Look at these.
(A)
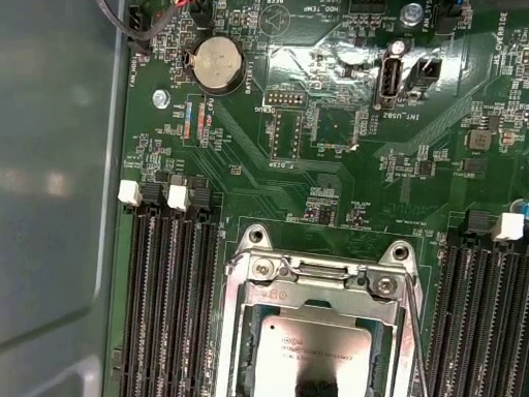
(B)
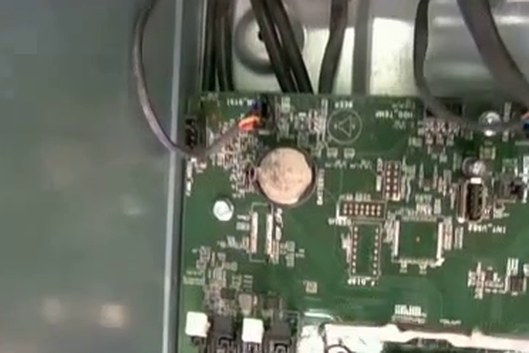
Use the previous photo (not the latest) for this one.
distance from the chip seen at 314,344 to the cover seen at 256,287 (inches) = 1.2
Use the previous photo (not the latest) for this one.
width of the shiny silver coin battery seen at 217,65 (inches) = 0.8
